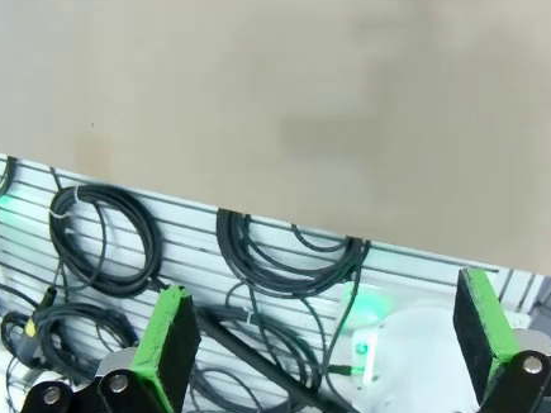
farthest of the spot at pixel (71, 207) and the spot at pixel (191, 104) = The spot at pixel (71, 207)
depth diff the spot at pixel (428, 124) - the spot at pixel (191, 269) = -305 mm
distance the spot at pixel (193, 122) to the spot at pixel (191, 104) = 15 mm
